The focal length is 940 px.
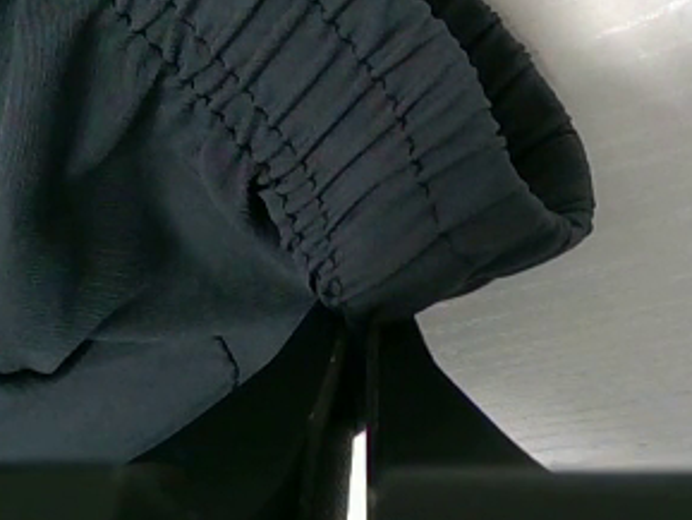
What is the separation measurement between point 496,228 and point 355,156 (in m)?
0.021

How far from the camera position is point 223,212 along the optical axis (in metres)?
0.143

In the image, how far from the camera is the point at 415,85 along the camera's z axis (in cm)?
11.9

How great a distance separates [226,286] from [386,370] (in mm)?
54

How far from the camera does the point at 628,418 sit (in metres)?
0.149

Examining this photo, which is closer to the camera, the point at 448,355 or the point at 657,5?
the point at 657,5

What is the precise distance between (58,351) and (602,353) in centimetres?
9.3

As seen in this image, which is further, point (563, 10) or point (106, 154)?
point (106, 154)

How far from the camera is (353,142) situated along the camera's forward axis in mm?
125

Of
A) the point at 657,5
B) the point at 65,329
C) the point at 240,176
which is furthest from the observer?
the point at 65,329

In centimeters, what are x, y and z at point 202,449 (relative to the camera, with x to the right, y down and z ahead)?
(-1.2, 1.6, 8.4)

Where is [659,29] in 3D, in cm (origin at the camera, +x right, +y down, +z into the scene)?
(3.8, -2.8, 10.9)

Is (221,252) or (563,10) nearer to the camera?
(563,10)

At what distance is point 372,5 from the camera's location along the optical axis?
0.383 feet

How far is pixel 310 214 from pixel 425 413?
47mm

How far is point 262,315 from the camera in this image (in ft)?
0.505

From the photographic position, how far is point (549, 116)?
4.70 inches

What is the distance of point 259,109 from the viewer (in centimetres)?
12.9

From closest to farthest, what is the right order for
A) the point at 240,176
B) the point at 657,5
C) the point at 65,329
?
the point at 657,5 → the point at 240,176 → the point at 65,329

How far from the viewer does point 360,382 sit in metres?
0.107

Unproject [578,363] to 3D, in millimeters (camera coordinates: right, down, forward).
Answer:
(36, 16, 145)

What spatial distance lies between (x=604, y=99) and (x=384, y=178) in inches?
1.20

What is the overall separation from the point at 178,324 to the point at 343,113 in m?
0.055
